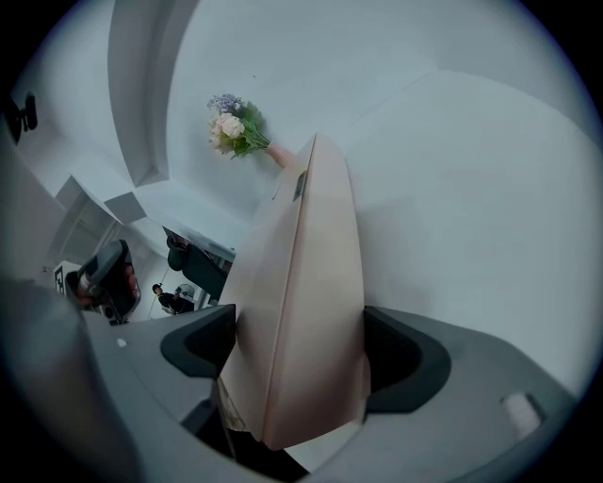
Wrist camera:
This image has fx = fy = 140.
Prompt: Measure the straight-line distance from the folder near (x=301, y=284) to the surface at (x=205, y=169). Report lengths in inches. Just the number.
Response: 30.4

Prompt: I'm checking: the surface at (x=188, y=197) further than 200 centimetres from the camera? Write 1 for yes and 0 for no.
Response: 0

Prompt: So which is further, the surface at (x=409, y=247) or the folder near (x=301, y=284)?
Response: surface at (x=409, y=247)

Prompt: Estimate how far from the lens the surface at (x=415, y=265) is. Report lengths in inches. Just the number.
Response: 3.7

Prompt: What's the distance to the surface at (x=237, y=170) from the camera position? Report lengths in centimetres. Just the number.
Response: 55.3

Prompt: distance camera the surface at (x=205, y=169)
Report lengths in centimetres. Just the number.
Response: 57.3

